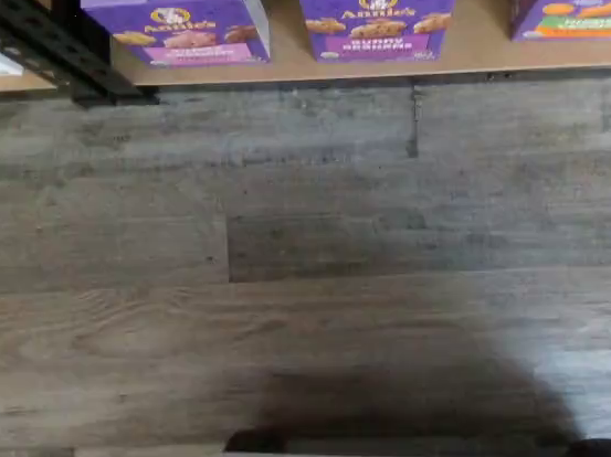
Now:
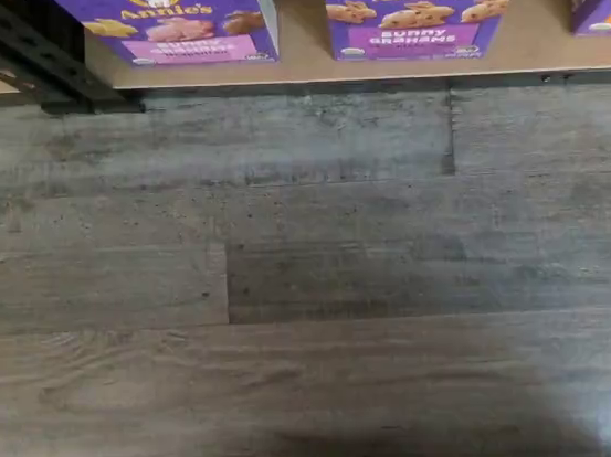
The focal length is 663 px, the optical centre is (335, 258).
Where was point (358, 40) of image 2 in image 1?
[334, 46]
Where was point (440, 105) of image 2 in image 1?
[405, 99]
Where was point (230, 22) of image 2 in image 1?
[230, 34]
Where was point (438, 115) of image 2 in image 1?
[403, 107]
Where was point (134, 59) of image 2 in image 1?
[151, 61]
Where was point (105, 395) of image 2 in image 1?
[126, 341]
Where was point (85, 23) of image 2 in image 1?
[115, 35]
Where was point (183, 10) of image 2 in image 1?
[193, 25]
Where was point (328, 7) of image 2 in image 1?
[307, 22]
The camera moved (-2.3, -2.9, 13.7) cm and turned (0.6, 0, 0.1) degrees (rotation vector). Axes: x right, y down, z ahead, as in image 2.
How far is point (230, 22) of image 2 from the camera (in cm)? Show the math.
Match in image 1: (230, 34)
Lens distortion: small
With the camera's turn undone = (230, 34) rotated by (-0.6, 0, -0.1) degrees = (230, 42)
Disparity in y = 42 - 22 = 20 px
Pixels from centre = 42 - 258 = -216 px
Depth = (focal length · move down - pixels from centre · move ahead) / disparity = (663 · (-2.9) - (-216) · 13.7) / 20 = (-1922.7 - (-2959.2)) / 20 = 1036.5 / 20 = 51.8 cm
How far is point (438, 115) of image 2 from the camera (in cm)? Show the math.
Match in image 1: (403, 107)
Lens distortion: small
With the camera's turn undone = (403, 107) rotated by (-0.6, 0, -0.1) degrees = (403, 114)
Disparity in x = 403 - 438 = -35 px
Pixels from centre = 403 - 335 = 68 px
Depth = (focal length · move right - pixels from centre · move ahead) / disparity = (663 · (-2.3) - 68 · 13.7) / (-35) = (-1524.9 - 931.6) / (-35) = -2456.5 / (-35) = 70.2 cm
